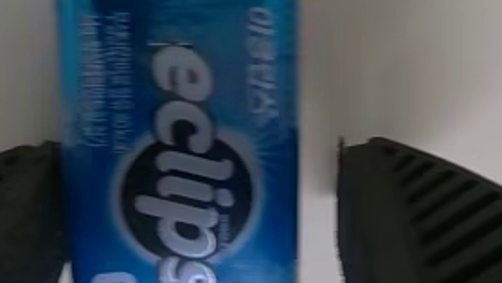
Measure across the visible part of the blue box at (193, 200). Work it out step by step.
True size ≈ 3.4 cm
Edges: (65, 203), (295, 199)
Apparent size = √((295 − 65)² + (203 − 199)²) = 230 px
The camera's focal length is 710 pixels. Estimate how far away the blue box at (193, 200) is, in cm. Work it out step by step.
Depth = focal length × true size ÷ apparent size = 710 × 3.4 ÷ 230 = 10.5 cm
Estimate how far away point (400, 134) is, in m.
0.139
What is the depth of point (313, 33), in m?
0.133
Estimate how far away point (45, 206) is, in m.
0.104
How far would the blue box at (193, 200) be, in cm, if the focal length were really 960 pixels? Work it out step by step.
Depth = focal length × true size ÷ apparent size = 960 × 3.4 ÷ 230 = 14.2 cm
